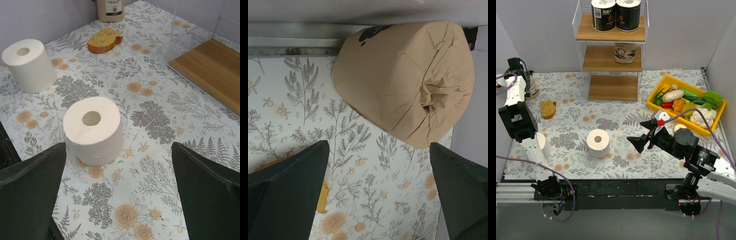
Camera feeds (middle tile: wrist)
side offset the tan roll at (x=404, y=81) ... right 2.0 centimetres
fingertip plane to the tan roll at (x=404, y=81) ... 3.9 centimetres
